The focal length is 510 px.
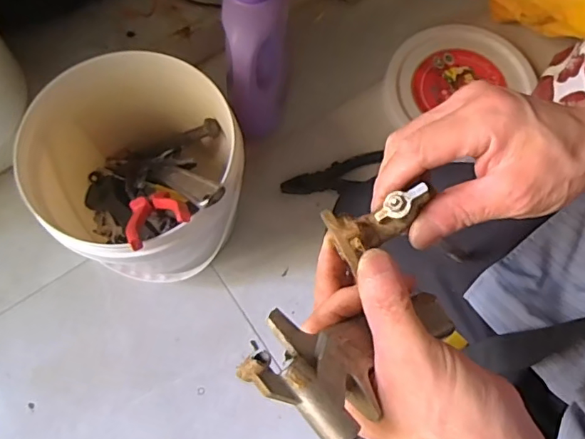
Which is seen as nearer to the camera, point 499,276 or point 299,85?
point 499,276

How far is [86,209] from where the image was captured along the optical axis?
0.672m

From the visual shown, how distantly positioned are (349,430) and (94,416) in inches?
20.28

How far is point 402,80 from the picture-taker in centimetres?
78.9

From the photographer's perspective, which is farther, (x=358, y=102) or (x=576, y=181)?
(x=358, y=102)

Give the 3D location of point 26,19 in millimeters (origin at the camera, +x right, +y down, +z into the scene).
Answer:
(-375, -282, 724)

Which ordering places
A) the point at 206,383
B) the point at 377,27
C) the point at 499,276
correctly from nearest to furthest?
the point at 499,276, the point at 206,383, the point at 377,27

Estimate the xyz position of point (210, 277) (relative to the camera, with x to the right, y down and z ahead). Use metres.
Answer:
(-0.113, 0.080, 0.711)

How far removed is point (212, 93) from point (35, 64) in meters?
0.322

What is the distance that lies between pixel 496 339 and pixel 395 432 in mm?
224

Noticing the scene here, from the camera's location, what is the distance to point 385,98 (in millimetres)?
780

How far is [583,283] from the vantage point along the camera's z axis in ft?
1.376

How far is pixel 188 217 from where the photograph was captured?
482 mm

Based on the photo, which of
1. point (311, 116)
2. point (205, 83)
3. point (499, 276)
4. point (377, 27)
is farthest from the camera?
point (377, 27)

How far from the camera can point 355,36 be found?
83.9cm

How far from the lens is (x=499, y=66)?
2.590 ft

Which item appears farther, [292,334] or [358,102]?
[358,102]

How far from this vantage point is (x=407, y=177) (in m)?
0.280

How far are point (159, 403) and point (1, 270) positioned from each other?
0.938ft

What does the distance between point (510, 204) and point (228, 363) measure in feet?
1.622

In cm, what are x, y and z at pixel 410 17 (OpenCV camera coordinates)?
(19.5, -33.6, 85.1)

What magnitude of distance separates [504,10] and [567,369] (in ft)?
1.927

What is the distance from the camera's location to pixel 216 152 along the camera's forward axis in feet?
2.415
